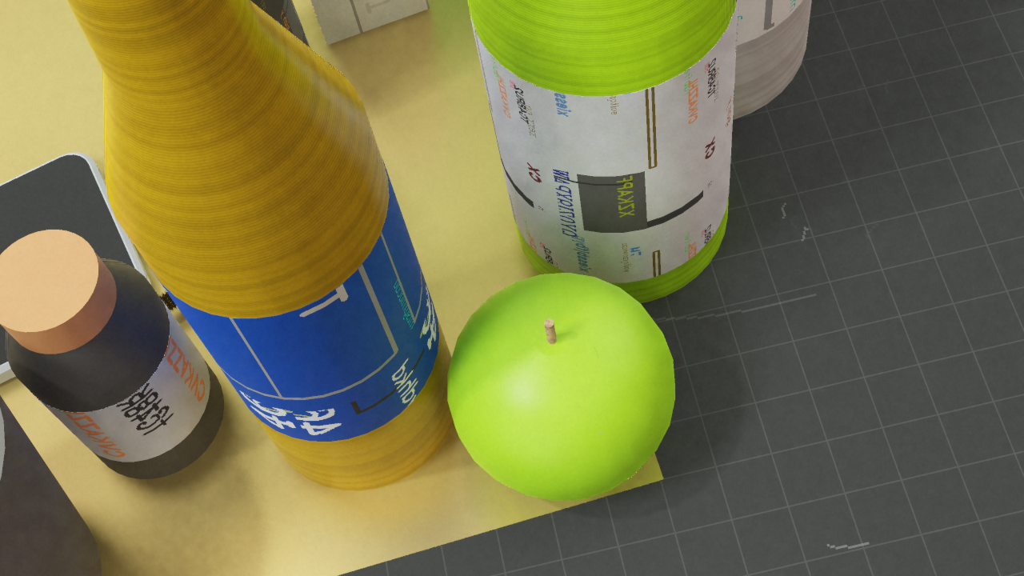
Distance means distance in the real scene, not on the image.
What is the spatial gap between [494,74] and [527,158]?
31 millimetres

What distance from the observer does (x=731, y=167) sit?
1.498ft

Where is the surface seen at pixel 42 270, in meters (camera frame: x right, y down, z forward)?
(-0.121, -0.005, 0.361)

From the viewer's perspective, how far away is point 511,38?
33.2 centimetres

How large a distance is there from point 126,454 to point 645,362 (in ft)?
0.509

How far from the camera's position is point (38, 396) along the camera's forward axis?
37.8 centimetres

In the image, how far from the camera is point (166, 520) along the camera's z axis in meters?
0.420

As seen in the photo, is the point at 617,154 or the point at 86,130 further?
the point at 86,130

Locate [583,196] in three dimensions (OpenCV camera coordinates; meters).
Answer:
(0.020, -0.025, 0.382)

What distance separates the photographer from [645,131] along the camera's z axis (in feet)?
1.164

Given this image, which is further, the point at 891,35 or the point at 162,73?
the point at 891,35

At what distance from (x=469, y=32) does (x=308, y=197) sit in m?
0.216

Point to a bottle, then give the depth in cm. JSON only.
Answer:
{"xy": [106, 356], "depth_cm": 36.9}

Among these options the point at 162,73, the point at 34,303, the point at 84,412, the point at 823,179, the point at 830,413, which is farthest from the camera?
the point at 823,179

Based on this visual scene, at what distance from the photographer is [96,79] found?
1.650ft

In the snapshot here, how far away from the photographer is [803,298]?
432 mm

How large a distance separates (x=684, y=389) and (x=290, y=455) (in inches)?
4.68

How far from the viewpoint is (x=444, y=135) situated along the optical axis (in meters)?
0.475
